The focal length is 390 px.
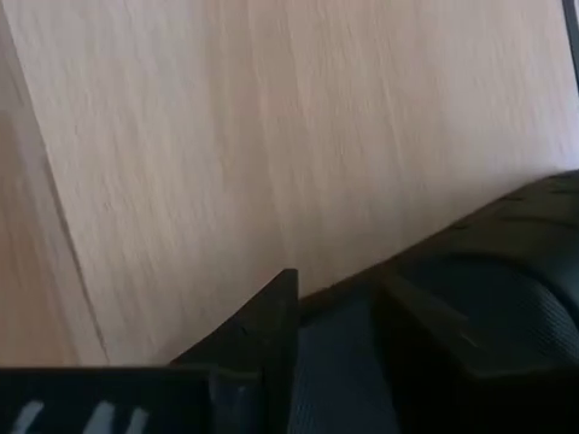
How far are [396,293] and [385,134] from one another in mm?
119

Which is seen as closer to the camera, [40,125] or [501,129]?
[40,125]

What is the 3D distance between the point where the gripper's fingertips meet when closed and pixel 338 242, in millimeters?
82

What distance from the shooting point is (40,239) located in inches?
6.71

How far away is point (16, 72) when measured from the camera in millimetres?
165

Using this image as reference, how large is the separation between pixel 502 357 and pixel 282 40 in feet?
0.533

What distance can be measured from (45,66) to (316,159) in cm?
12.3

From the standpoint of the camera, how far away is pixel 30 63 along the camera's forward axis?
0.166 metres

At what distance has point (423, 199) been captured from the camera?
19.6cm

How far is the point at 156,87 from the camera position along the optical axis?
0.571 ft

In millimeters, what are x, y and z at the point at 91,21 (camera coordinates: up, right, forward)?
(84, -84, 168)

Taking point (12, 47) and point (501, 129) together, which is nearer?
point (12, 47)

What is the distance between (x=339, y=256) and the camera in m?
0.191

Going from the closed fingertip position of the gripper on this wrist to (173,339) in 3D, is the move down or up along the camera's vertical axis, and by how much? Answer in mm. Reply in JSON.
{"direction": "down", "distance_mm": 37}

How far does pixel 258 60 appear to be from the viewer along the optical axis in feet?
0.588

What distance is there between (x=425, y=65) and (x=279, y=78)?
74mm

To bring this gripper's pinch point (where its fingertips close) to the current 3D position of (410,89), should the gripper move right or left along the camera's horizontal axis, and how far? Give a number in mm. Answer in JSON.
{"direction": "right", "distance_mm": 46}

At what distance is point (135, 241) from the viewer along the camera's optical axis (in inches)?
6.94

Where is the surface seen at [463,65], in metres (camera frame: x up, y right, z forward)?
(0.077, 0.089, 0.195)

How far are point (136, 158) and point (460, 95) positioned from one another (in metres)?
0.160

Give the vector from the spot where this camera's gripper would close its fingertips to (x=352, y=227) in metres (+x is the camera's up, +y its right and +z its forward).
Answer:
(0.014, 0.017, 0.083)

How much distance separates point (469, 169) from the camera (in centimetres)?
19.8

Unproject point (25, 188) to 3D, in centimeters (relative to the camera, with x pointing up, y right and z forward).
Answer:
(1.2, -11.2, 16.8)
